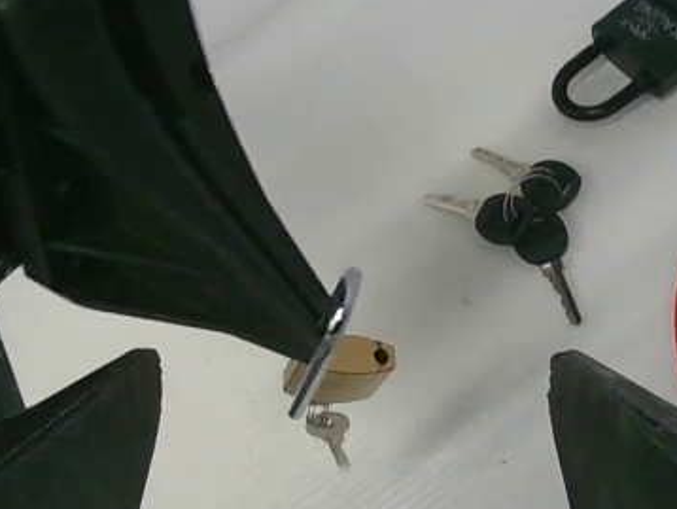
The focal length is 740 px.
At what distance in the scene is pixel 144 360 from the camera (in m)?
0.14

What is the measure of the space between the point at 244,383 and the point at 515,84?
0.721 ft

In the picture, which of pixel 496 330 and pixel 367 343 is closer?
pixel 367 343

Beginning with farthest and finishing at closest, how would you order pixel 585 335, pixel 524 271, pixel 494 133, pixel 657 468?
pixel 494 133 > pixel 524 271 > pixel 585 335 > pixel 657 468

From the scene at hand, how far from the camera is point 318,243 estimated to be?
41.0 cm

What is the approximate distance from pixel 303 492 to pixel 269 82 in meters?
0.26

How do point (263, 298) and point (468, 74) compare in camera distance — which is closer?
point (263, 298)

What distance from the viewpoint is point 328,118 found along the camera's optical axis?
0.45 metres

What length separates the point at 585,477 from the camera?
0.399ft

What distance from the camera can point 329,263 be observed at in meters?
0.40

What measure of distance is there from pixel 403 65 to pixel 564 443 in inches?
13.62

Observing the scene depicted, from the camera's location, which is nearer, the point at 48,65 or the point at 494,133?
the point at 48,65

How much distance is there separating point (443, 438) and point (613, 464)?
0.24 meters

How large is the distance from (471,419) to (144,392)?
0.23 m

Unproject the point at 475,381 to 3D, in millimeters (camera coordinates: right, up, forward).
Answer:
(64, -59, 344)

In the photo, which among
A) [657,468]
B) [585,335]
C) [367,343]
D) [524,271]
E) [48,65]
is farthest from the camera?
[524,271]

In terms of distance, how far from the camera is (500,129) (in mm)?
401

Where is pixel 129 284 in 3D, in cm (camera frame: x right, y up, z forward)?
(-5.9, -0.9, 21.2)

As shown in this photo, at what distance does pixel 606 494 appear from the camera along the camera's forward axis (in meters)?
0.11

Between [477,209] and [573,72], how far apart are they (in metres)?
0.09

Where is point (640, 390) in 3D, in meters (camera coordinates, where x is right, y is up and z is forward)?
(0.048, -0.022, 0.116)

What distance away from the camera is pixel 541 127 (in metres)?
0.39

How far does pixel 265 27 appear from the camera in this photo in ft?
1.66
